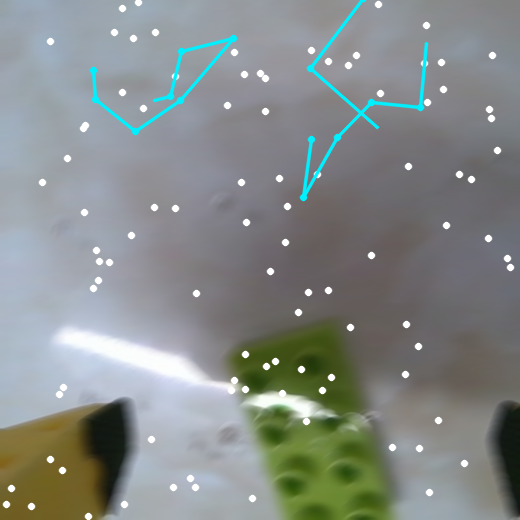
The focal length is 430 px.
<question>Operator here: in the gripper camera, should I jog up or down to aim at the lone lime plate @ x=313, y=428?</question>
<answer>Needs to go down.</answer>
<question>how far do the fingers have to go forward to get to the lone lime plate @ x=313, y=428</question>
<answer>Around 2 centimetres forward.</answer>
